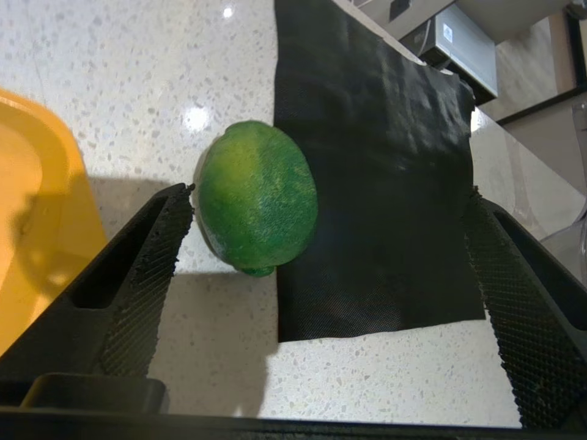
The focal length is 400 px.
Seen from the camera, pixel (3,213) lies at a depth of 183 mm.
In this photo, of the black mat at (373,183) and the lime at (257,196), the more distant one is the black mat.
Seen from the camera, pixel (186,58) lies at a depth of 259 mm.
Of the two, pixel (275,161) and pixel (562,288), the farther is pixel (275,161).
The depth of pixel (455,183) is 421 mm.
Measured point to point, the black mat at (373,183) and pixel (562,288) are 255 mm apart.
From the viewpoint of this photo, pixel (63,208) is 179 mm away.
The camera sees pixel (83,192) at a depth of 185 mm.
